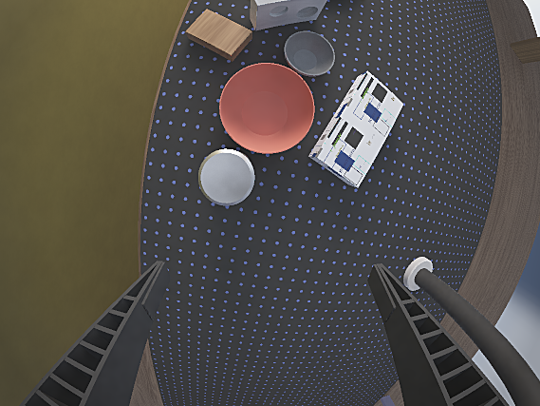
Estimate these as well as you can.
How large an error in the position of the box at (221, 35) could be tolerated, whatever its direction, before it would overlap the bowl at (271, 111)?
4.5 cm
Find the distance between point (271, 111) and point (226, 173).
16.5 cm
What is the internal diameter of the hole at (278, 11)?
3.2 cm
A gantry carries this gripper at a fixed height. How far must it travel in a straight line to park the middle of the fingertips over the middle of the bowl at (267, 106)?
12.9 cm
